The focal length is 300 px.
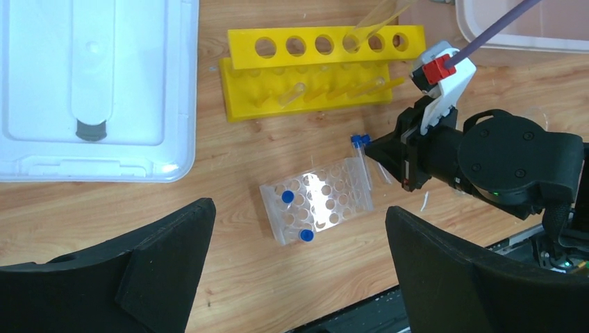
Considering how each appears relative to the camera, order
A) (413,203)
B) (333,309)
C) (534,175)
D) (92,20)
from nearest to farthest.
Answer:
(534,175) < (92,20) < (333,309) < (413,203)

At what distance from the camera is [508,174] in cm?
21.3

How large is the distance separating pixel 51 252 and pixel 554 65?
830 mm

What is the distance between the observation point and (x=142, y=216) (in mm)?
346

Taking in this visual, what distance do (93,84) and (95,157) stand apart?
0.263ft

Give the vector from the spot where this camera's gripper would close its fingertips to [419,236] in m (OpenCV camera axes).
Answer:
(0.043, 0.005, -0.043)

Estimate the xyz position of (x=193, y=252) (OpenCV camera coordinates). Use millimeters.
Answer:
(-44, 34, 122)

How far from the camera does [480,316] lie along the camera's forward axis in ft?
0.23

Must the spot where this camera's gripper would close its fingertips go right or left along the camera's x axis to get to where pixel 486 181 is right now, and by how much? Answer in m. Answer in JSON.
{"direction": "right", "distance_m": 0.138}

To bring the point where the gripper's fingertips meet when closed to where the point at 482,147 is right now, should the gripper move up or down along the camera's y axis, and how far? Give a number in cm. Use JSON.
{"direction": "up", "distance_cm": 3.5}

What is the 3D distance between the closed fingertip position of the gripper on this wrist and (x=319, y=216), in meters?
0.24

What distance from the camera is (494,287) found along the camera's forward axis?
0.213ft

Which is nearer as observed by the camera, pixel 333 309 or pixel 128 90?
pixel 128 90

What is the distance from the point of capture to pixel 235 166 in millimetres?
378

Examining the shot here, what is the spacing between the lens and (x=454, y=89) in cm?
27.6

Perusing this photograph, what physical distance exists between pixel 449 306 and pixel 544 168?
177mm

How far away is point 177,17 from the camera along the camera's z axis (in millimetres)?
347

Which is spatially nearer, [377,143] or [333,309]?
[377,143]

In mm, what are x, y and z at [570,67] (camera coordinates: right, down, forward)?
(518, -195, 567)

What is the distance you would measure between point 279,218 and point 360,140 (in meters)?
0.16

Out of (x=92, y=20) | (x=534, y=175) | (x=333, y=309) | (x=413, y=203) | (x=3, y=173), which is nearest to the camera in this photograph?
(x=534, y=175)

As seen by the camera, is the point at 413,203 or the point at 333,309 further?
the point at 413,203

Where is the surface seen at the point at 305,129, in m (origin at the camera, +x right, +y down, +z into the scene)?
(0.007, -0.054, 0.406)

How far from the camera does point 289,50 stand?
31.8 cm

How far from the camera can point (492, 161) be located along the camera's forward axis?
0.722ft

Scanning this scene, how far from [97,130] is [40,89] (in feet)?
0.22

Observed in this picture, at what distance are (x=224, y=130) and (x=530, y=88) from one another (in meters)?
0.54
